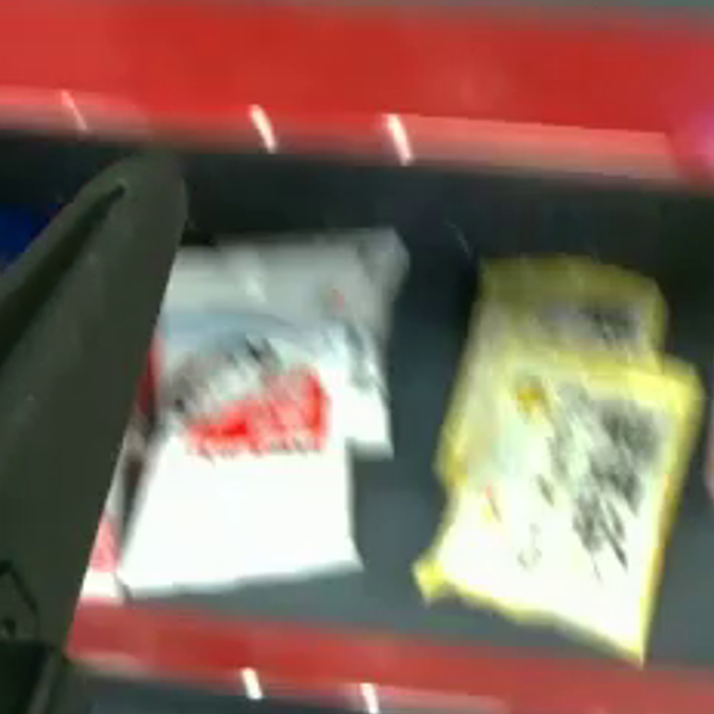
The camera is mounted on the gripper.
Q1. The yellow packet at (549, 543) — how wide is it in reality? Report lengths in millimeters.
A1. Close to 124 millimeters.

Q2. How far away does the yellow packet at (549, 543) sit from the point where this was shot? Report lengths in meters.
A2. Around 0.583 meters.

